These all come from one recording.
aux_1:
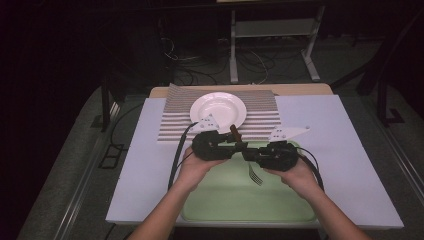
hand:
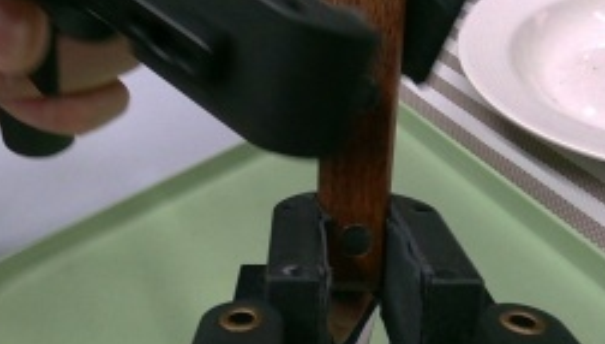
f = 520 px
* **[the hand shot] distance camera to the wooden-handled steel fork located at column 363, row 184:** 8.3 centimetres.
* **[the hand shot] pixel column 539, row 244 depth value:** 23.6 centimetres.
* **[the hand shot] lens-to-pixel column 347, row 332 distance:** 8.8 centimetres.
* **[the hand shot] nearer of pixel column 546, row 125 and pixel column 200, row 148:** Pixel column 546, row 125.
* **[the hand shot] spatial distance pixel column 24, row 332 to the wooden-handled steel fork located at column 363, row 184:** 23.5 centimetres.
